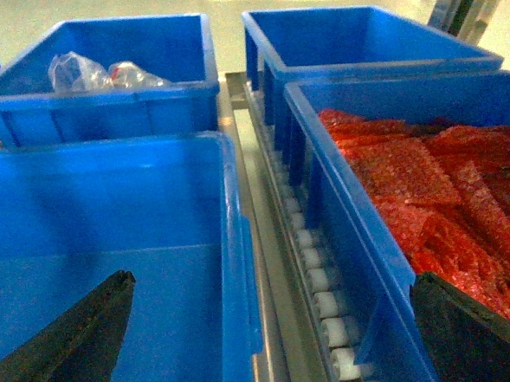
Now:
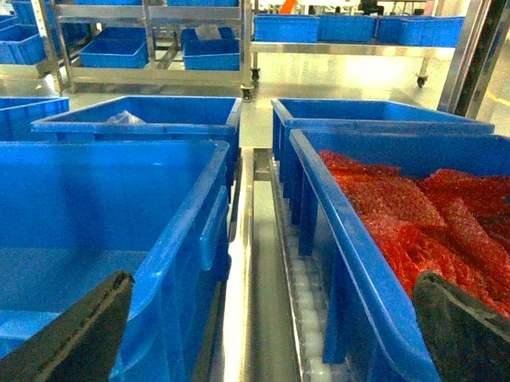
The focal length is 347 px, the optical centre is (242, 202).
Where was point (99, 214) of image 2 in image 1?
[86, 220]
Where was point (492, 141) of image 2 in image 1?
[499, 79]
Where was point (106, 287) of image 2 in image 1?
on the gripper
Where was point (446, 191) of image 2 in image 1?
[456, 151]
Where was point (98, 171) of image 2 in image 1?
[76, 179]
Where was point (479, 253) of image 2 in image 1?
[494, 232]
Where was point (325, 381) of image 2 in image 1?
[354, 375]
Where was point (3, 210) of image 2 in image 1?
out of view
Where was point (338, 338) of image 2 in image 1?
[372, 353]
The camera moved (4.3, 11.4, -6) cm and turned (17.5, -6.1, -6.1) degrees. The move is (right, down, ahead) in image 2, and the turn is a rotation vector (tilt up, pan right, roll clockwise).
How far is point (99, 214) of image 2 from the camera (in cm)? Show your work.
In image 1: (86, 220)
Lens distortion: small
With the camera's turn undone = (86, 220) rotated by (-17.5, 6.1, 6.1) degrees = (115, 313)
Parallax in y = 313 - 214 = 99 px
Pixels from centre = 313 - 202 = 111 px
Depth = (focal length * move down - pixels from centre * move ahead) / parallax = (347 * 11.4 - 111 * (-6)) / 99 = (3955.8 - (-666)) / 99 = 4621.8 / 99 = 46.7 cm
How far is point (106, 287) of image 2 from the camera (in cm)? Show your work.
In image 1: it moves with the camera, so can't triangulate
Depth by eye ~ 8.9 cm
